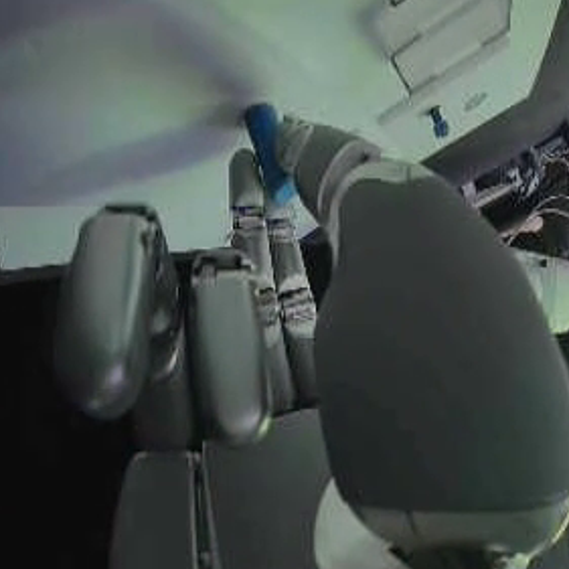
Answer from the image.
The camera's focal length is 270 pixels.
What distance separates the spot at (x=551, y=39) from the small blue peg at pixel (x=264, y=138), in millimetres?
258 millimeters.
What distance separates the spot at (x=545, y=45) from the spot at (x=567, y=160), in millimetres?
1375 millimeters.
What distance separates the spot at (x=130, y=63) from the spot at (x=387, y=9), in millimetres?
109 millimeters.
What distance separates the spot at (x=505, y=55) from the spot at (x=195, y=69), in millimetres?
221 millimeters.
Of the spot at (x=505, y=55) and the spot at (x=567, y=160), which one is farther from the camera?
The spot at (x=567, y=160).
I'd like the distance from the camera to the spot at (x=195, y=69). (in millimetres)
100 millimeters.
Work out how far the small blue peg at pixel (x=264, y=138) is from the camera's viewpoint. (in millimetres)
121 millimeters.
